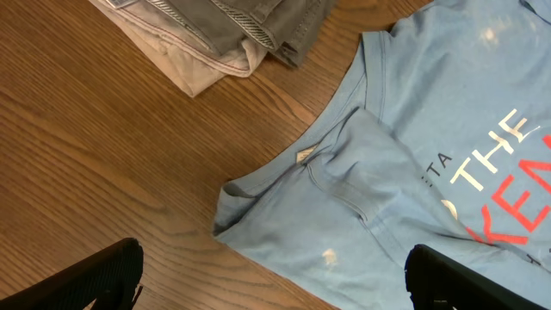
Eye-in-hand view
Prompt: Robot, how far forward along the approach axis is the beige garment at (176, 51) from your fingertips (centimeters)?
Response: 19.1 cm

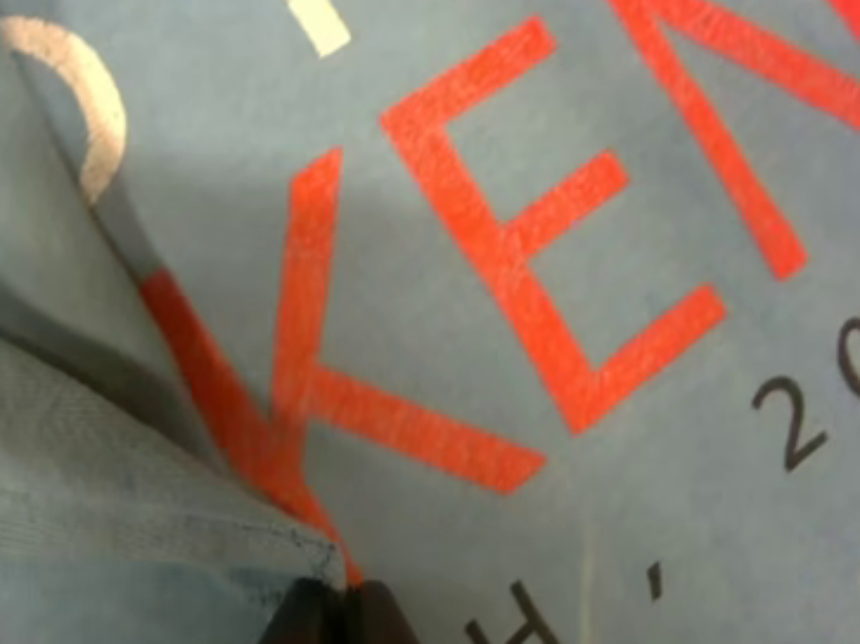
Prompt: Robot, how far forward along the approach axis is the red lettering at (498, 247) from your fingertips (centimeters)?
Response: 4.1 cm

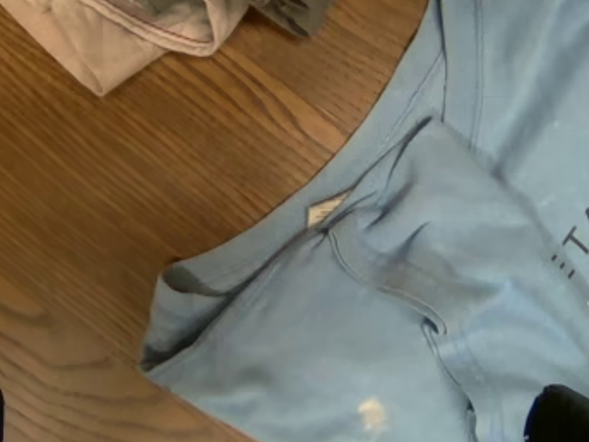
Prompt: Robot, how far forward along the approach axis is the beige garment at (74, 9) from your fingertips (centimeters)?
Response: 19.1 cm

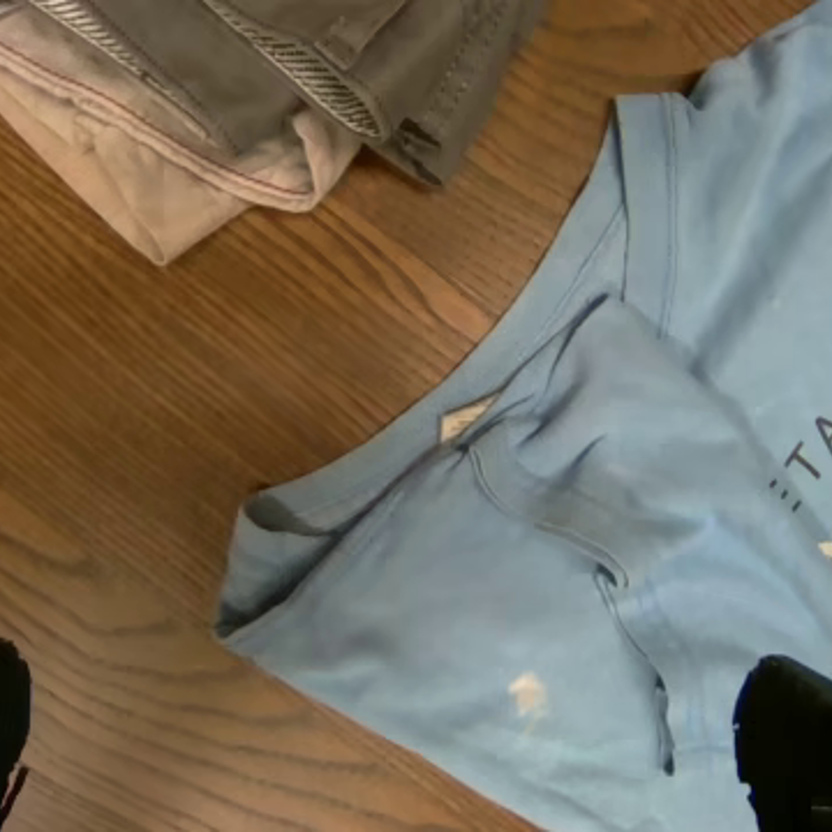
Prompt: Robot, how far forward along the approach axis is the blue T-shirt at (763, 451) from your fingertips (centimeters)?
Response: 17.5 cm

